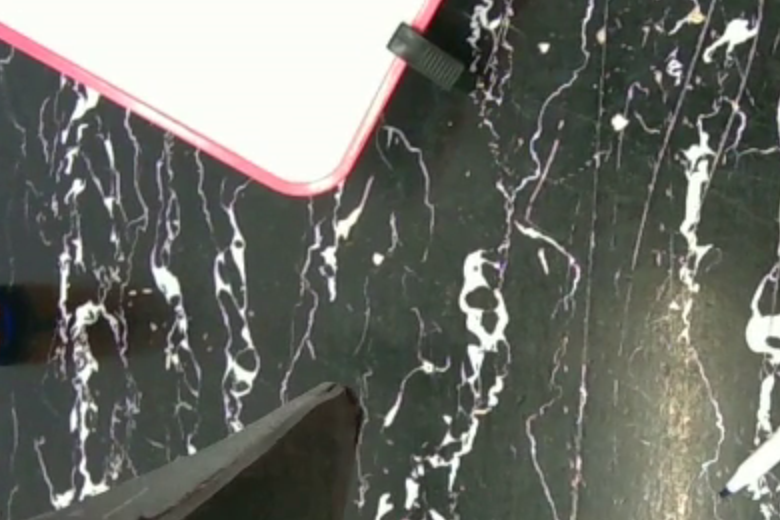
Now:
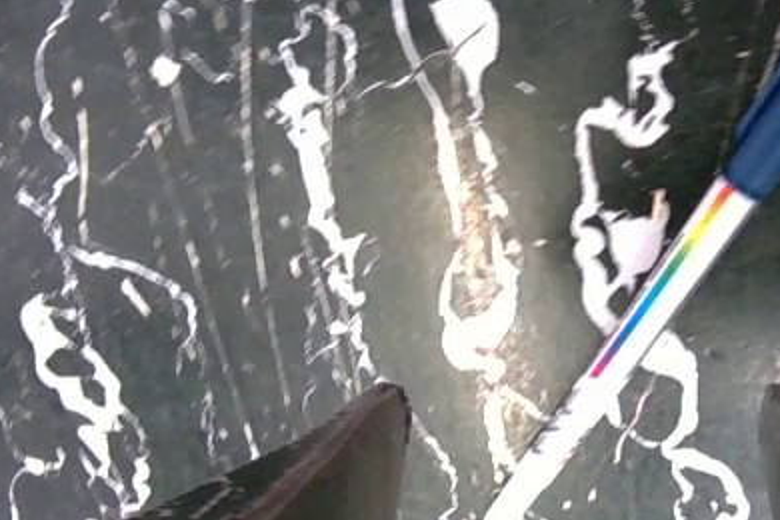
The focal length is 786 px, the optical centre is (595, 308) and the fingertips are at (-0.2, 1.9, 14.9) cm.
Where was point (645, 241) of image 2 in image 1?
out of view
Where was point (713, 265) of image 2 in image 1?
out of view
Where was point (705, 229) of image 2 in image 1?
out of view
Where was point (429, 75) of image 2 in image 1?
out of view
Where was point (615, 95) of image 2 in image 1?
out of view
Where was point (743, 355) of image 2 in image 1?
out of view
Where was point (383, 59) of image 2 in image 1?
[761, 134]
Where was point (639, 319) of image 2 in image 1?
out of view
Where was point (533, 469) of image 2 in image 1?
out of view
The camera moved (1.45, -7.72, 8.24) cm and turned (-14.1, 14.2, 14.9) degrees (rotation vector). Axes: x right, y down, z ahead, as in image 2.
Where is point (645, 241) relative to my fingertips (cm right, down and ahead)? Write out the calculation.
In image 1: out of view, so can't triangulate
Depth ≈ 18.7 cm
Right of the camera = (x - centre x) * depth / focal length = (645 - 595) * 18.7 / 786 = 1.2 cm
Down from the camera = (y - centre y) * depth / focal length = (241 - 308) * 18.7 / 786 = -1.6 cm
From the fingertips = (right, down, depth) - fingertips = (1.2, -1.6, 18.7) - (-0.2, 1.9, 14.9) = (1.4, -3.5, 3.8) cm
Would closing now pinch that exact spot? no
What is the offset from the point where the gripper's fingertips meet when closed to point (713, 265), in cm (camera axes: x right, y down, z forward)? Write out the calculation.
In image 1: out of view, so can't triangulate
Depth ≈ 18.0 cm
Right of the camera = (x - centre x) * depth / focal length = (713 - 595) * 18.0 / 786 = 2.7 cm
Down from the camera = (y - centre y) * depth / focal length = (265 - 308) * 18.0 / 786 = -1.0 cm
From the fingertips = (right, down, depth) - fingertips = (2.7, -1.0, 18.0) - (-0.2, 1.9, 14.9) = (2.9, -2.9, 3.1) cm
Would closing now pinch that exact spot? no
